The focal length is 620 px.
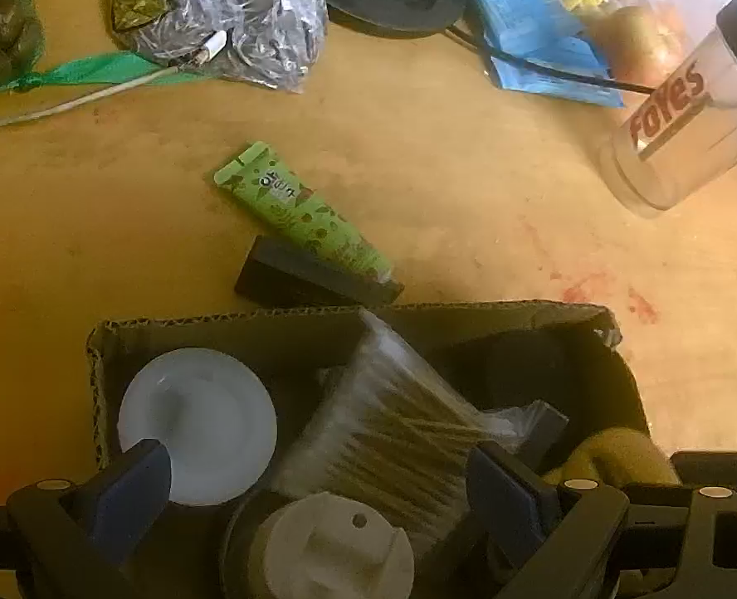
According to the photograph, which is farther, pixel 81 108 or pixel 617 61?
pixel 617 61

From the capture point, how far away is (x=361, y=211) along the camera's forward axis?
0.342 meters

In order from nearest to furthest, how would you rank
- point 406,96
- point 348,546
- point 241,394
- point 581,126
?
point 348,546 < point 241,394 < point 406,96 < point 581,126

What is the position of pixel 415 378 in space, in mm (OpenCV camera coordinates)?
(17, 29, 225)

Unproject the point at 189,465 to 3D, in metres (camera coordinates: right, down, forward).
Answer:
(-0.059, 0.055, 0.194)

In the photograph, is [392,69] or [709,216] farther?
[709,216]

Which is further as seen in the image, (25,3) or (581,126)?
(581,126)

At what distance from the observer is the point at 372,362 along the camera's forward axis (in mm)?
220

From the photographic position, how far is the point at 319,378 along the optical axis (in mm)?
277

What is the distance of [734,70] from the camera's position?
0.316 m

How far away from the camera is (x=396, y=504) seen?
0.234 metres

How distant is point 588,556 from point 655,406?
1.102 feet

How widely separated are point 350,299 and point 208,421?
0.332ft

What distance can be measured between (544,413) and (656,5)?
47.4 centimetres

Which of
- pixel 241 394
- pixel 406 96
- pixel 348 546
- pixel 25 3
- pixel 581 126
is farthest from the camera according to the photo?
pixel 581 126

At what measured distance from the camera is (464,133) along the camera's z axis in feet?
1.310

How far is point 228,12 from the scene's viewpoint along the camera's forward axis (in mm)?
328

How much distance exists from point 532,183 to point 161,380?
0.294m

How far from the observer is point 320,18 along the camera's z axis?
0.355 meters

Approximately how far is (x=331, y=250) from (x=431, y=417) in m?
0.109

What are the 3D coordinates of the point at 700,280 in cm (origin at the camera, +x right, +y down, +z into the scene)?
(26.7, -1.6, 44.4)

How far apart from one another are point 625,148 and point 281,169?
0.849 ft

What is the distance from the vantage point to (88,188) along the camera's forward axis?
0.287m
